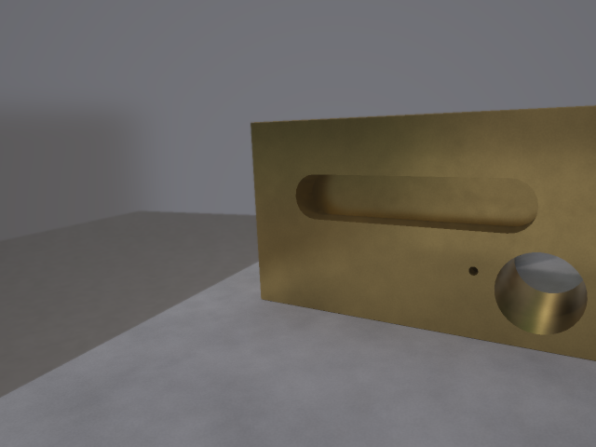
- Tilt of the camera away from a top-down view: 79°
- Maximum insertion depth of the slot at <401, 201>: 0.8 in
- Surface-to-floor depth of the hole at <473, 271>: 0.3 in
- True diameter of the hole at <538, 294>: 1.7 in
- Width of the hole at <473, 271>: 0.2 in
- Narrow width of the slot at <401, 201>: 1.1 in
